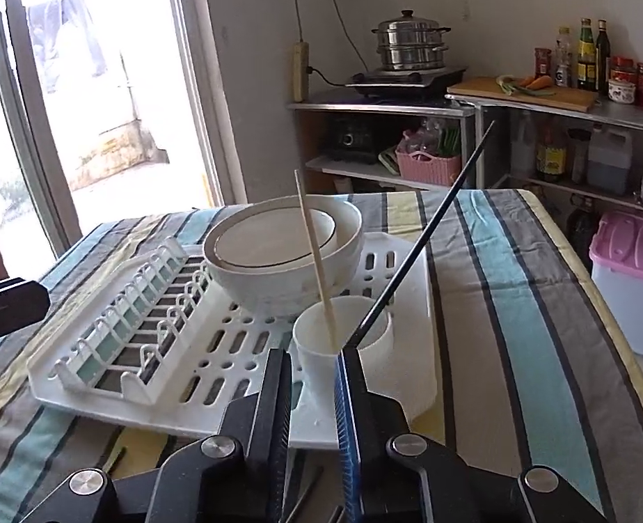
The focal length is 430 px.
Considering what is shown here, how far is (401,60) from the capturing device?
1371mm

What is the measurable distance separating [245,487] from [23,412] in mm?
391

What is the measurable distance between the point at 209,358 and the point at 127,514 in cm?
31.8

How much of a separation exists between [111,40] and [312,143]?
2.050 metres

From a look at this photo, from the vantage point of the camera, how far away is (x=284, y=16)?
56.34 inches

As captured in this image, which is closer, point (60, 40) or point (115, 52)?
point (60, 40)

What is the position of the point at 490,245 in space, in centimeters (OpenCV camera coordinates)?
(20.1, -1.9, 48.3)

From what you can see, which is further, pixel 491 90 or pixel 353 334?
pixel 491 90

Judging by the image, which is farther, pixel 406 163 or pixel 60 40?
pixel 60 40

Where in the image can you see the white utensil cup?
(336, 345)

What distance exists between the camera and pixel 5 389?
356mm

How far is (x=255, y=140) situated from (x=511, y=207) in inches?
45.65

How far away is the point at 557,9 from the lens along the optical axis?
3.838 feet

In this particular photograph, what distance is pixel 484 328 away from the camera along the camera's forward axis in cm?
36.5

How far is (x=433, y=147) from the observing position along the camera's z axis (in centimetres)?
135.1

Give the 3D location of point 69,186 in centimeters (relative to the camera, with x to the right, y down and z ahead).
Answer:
(-78.2, -23.0, 115.4)

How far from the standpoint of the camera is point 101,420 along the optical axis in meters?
0.312

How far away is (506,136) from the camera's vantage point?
138.8 centimetres
